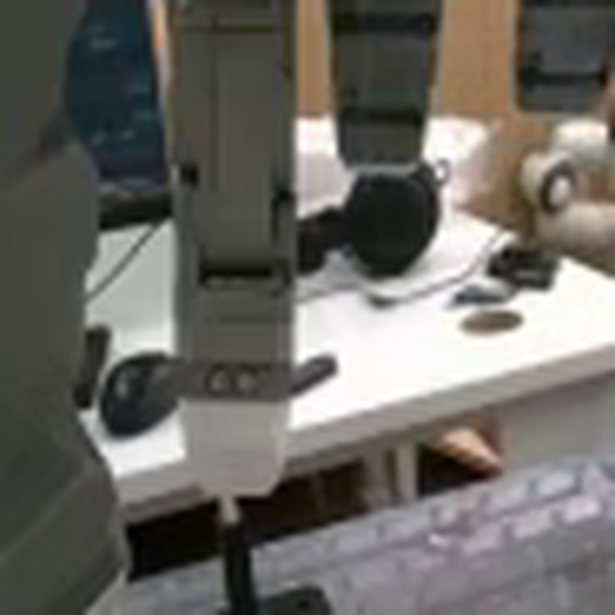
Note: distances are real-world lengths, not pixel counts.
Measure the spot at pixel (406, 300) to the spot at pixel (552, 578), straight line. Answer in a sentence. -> That's roughly 583 millimetres.
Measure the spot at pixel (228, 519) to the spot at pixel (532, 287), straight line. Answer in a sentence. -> That's roughly 654 millimetres.
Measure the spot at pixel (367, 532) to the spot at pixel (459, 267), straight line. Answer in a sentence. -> That's roughly 622 millimetres.
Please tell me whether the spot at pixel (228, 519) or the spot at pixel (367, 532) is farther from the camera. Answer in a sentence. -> The spot at pixel (367, 532) is the more distant one.
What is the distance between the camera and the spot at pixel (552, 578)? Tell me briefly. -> Somewhere near 353 millimetres.
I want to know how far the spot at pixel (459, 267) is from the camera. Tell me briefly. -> 999 millimetres or so.
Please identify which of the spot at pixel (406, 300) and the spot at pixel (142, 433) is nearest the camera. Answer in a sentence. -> The spot at pixel (142, 433) is closest.
